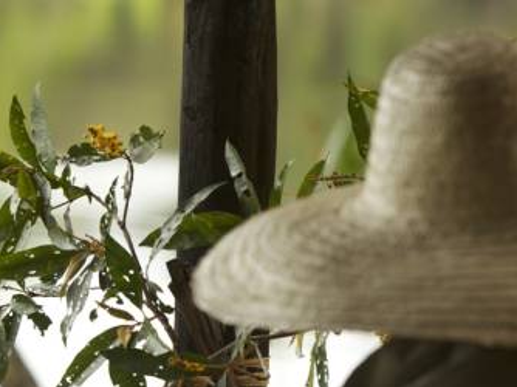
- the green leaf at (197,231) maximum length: 11 cm
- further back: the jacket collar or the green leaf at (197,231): The green leaf
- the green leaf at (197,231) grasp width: 4 cm
